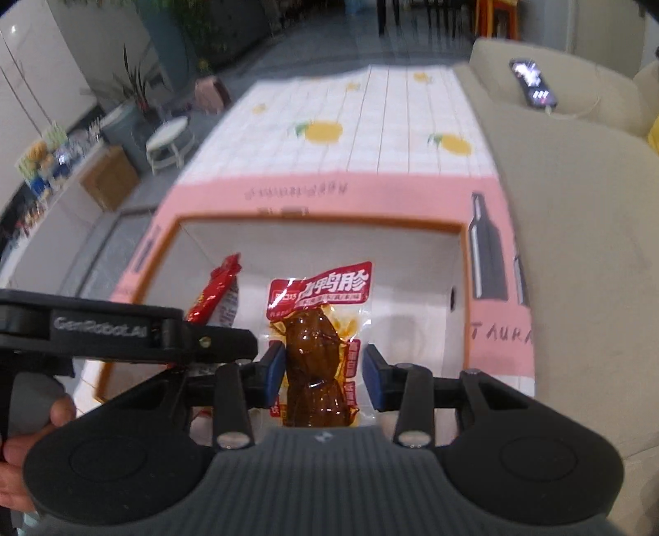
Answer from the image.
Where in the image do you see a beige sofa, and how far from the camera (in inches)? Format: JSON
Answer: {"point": [577, 206], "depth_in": 13.2}
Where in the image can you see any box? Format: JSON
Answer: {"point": [321, 225]}
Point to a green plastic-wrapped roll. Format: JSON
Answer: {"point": null}
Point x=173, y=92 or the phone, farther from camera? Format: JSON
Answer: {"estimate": "point x=173, y=92"}
